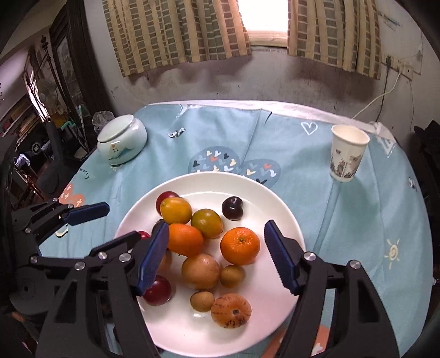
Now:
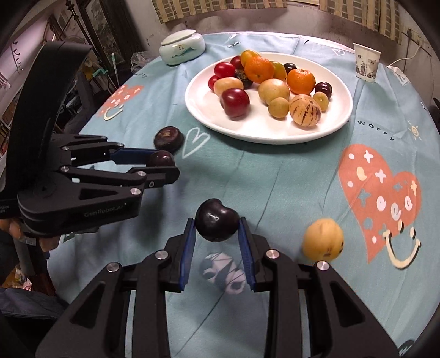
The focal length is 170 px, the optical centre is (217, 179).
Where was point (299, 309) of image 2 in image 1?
on the gripper
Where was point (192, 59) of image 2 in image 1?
[131, 159]
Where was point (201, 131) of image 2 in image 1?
hidden
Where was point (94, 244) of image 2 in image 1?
out of view
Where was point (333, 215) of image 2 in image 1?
out of view
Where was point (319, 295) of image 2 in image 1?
on the gripper
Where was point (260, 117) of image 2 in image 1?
[184, 302]
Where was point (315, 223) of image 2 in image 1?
out of view
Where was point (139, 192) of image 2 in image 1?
moved
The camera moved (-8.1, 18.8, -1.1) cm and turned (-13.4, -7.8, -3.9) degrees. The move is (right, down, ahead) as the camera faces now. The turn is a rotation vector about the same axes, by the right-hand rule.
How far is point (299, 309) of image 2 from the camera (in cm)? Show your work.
Same point in image 1: it moves with the camera, so can't triangulate
Depth by eye ≈ 4.3 cm
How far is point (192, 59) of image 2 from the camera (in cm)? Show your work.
Same point in image 1: (131, 159)
Lens distortion: too large to triangulate
Depth by eye ≈ 38.3 cm
